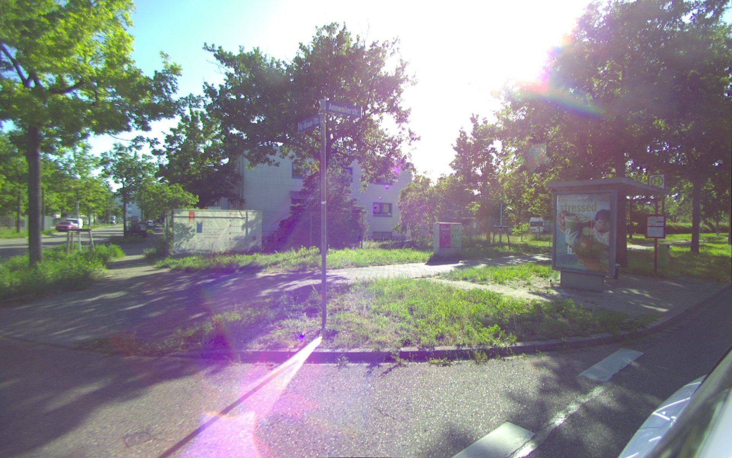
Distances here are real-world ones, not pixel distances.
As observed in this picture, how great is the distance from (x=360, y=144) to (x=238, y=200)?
18.9 meters

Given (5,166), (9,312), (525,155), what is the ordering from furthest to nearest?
(5,166)
(525,155)
(9,312)

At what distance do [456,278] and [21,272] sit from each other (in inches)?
380

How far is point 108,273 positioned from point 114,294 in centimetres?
270

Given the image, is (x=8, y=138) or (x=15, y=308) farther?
(x=8, y=138)

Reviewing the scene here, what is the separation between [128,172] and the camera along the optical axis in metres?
26.8

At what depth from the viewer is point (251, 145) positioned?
14.0 m

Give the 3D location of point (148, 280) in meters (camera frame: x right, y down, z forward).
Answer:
(-4.75, 1.20, 8.45)

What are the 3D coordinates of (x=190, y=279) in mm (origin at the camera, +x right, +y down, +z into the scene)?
(-3911, 1197, 8651)

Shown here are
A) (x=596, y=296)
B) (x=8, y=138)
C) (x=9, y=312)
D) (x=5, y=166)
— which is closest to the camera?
(x=9, y=312)

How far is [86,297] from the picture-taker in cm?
701

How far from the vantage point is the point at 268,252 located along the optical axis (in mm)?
14012

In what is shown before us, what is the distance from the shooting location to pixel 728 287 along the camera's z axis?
998cm

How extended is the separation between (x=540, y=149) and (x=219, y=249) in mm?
13599

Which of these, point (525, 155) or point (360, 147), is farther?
point (525, 155)

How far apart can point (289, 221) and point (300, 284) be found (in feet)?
39.0

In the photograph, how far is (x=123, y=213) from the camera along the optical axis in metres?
28.3

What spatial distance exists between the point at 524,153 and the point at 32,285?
52.0ft

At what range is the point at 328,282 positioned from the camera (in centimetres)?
833

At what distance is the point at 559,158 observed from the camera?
15.4 m

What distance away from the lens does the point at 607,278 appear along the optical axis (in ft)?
33.8

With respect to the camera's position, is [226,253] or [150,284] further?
[226,253]

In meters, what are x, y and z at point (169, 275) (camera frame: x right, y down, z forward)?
(-4.56, 1.17, 9.03)
